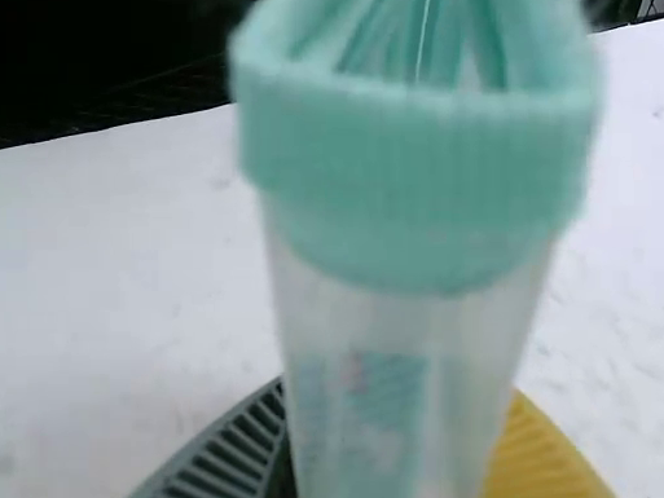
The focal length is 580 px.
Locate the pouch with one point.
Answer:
[410, 193]

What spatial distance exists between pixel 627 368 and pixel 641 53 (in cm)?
42.1

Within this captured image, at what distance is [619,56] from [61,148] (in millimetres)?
517

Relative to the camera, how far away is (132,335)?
1.021 feet

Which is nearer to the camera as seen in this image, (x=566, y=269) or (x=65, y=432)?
(x=65, y=432)

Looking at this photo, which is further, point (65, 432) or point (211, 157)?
point (211, 157)

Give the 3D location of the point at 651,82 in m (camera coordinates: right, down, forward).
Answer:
(0.296, -0.154, 0.536)

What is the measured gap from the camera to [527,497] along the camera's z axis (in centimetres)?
8.8

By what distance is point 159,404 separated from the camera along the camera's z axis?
0.910 ft

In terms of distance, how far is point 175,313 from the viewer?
32.3 cm

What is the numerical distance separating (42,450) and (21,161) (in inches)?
10.17

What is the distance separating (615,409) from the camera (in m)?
0.270

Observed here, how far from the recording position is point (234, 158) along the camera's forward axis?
1.448 feet

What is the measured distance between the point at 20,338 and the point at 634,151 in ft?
1.427

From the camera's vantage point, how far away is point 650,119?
484mm

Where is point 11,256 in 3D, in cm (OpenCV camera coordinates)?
(-19.2, 0.5, 36.2)

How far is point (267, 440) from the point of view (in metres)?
0.105

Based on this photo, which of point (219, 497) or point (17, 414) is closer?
point (219, 497)
